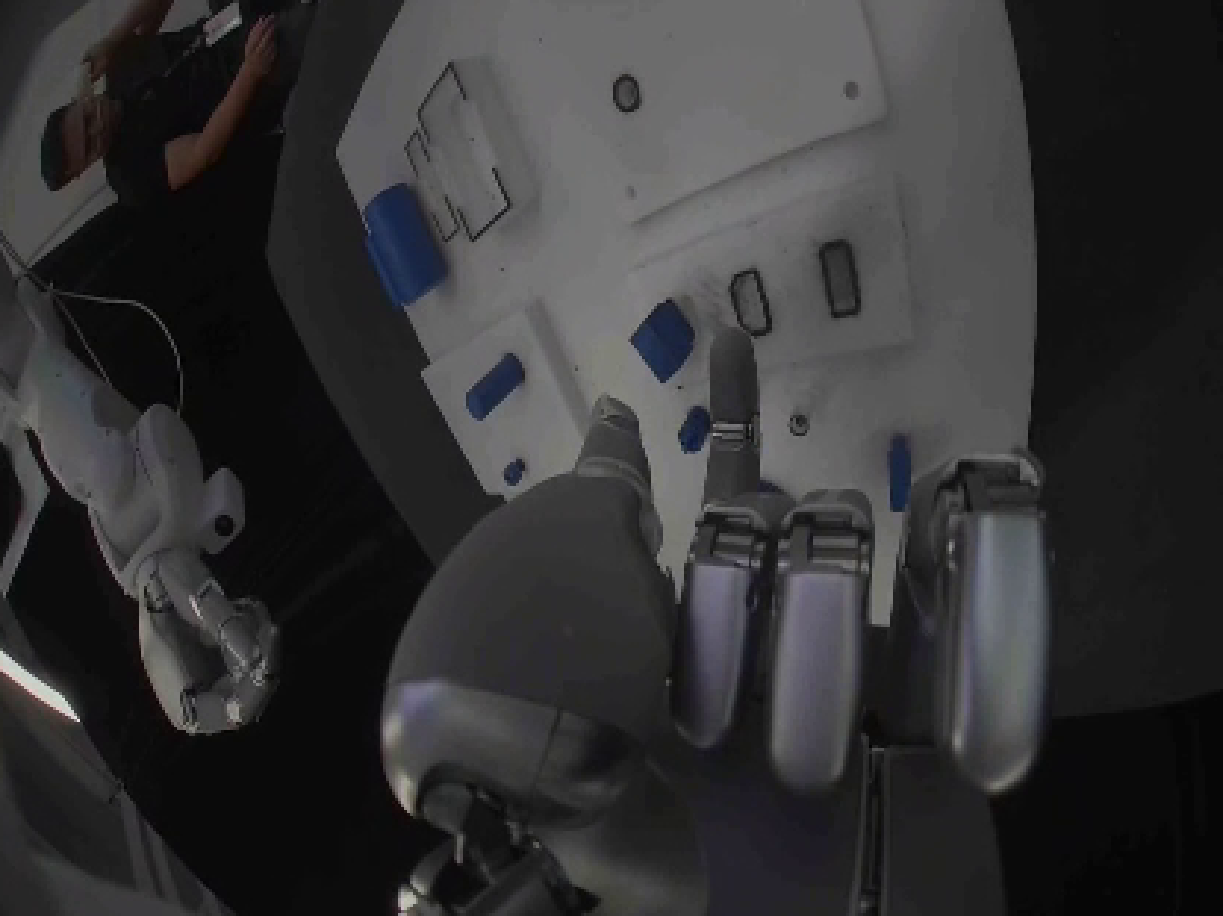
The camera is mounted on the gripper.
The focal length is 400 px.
Query: Quick one: is the blue block near column 664, row 337 under 0.9 cm wide? Yes or no?
Result: No.
